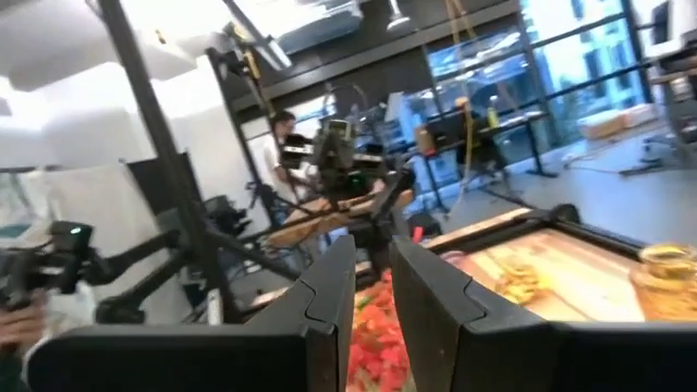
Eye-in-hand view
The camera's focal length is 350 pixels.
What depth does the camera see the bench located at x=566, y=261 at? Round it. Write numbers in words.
Fifty-seven centimetres.
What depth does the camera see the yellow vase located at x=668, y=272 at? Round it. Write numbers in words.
Thirty-three centimetres.
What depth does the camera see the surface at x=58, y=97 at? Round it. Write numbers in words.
Three hundred fifty centimetres.
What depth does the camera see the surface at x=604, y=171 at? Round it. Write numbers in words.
Three hundred twenty-nine centimetres.
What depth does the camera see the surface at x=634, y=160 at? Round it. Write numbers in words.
Three hundred twenty-five centimetres.
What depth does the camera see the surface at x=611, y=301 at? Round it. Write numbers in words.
Forty-four centimetres.
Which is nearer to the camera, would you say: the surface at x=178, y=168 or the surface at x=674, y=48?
The surface at x=178, y=168.
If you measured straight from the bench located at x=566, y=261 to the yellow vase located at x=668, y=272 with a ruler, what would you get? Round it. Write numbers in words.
Twenty-four centimetres.
